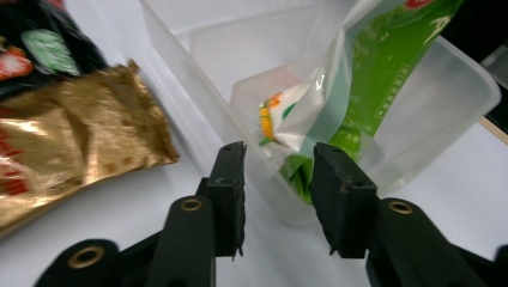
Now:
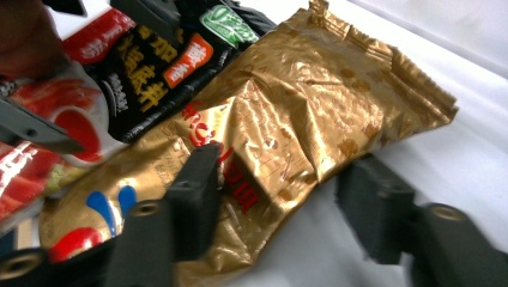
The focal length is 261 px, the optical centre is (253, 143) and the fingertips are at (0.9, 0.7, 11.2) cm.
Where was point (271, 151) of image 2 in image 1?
[53, 160]
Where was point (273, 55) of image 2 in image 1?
[82, 96]
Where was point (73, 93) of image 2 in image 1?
out of view
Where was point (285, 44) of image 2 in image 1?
[94, 91]
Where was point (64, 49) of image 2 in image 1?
out of view
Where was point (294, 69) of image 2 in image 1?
[93, 111]
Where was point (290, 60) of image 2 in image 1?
[93, 103]
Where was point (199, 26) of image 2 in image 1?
[20, 42]
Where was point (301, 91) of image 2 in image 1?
[93, 127]
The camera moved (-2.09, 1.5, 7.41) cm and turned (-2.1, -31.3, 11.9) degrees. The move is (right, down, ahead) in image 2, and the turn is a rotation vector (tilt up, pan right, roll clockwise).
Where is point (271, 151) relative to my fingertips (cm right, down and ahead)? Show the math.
Match in image 1: (53, 160)
Lens distortion: small
With the camera's turn undone = (53, 160) rotated by (2.1, 31.3, -11.9) degrees = (229, 167)
Disparity in x = 229 - 271 = -42 px
Pixels from centre = 229 - 253 = -24 px
Depth = (focal length * move right - pixels from centre * move ahead) / disparity = (261 * (-2.09) - (-24) * 7.41) / (-42) = (-545.49 - (-177.84)) / (-42) = -367.65 / (-42) = 8.8 cm
Right of the camera = (x - centre x) * depth / focal length = (271 - 253) * 8.8 / 261 = 0.6 cm
Down from the camera = (y - centre y) * depth / focal length = (151 - 143) * 8.8 / 261 = 0.3 cm
Offset = (right, down, depth) - fingertips = (0.6, 0.3, 8.8) - (0.9, 0.7, 11.2) = (-0.3, -0.4, -2.4) cm
If I closed now, would that point be between the fingertips? maybe
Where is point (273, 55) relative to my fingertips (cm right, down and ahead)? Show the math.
Match in image 1: (82, 96)
Lens distortion: small
With the camera's turn undone = (82, 96) rotated by (2.1, 31.3, -11.9) degrees = (237, 112)
Disparity in y = 112 - 55 = 57 px
Pixels from centre = 112 - 143 = -31 px
Depth = (focal length * move down - pixels from centre * move ahead) / disparity = (261 * 1.5 - (-31) * 7.41) / 57 = (391.5 - (-229.71)) / 57 = 621.21 / 57 = 10.9 cm
Right of the camera = (x - centre x) * depth / focal length = (273 - 253) * 10.9 / 261 = 0.8 cm
Down from the camera = (y - centre y) * depth / focal length = (55 - 143) * 10.9 / 261 = -3.7 cm
Offset = (right, down, depth) - fingertips = (0.8, -3.7, 10.9) - (0.9, 0.7, 11.2) = (-0.1, -4.4, -0.3) cm
If I closed now, would that point be between the fingertips? no
